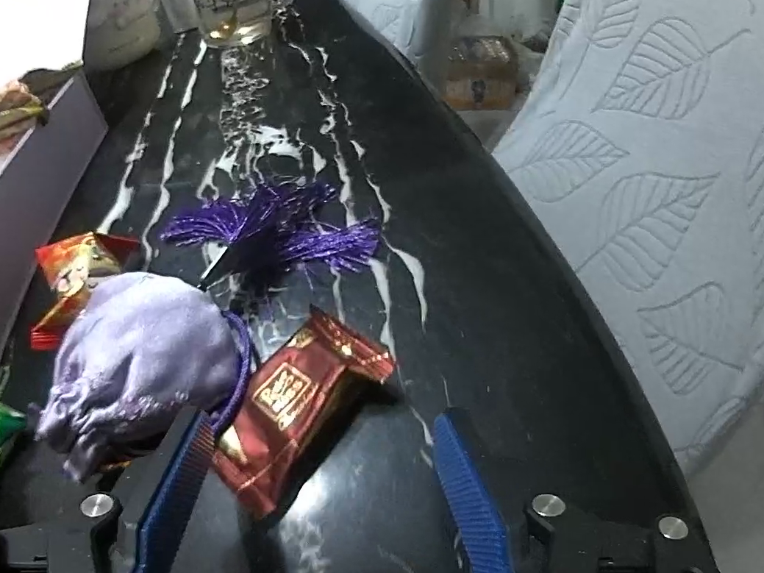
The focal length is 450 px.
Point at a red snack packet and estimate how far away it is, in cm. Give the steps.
Position in the image: (326, 364)
Edge pixels: (228, 486), (357, 334)
Apparent size = √((357 - 228)² + (486 - 334)²) = 199 px
True size ≈ 6.5 cm
Depth = focal length · true size / apparent size = 450 · 6.5 / 199 = 14.7 cm
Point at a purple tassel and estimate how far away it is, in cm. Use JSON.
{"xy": [273, 228], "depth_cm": 18.6}
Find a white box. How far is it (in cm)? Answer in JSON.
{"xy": [15, 22], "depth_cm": 29.0}
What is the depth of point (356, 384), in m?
0.150
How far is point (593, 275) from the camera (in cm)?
36.5
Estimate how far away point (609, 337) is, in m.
0.148
